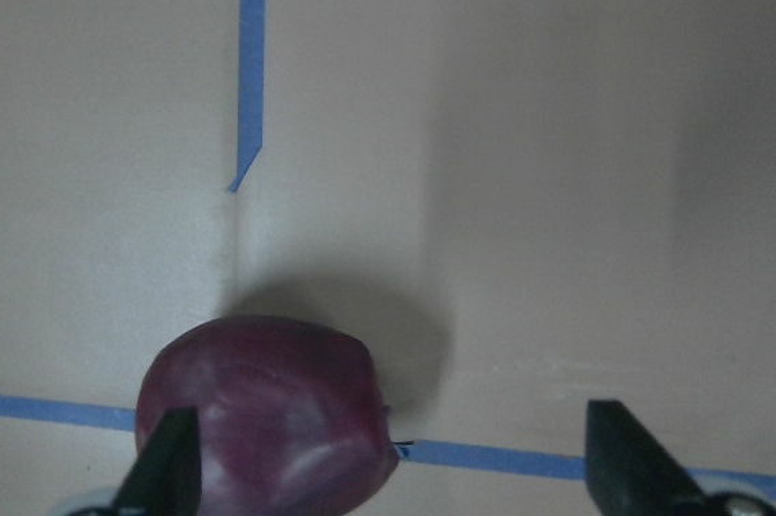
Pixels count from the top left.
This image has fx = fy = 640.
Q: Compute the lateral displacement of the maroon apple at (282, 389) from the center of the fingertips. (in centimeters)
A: Left: 3.0 cm.
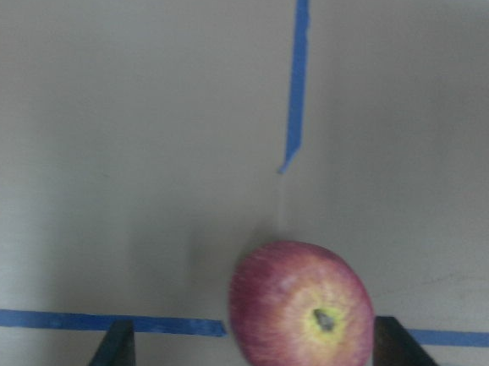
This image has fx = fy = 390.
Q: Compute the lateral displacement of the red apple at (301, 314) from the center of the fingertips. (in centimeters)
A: Right: 2.6 cm.
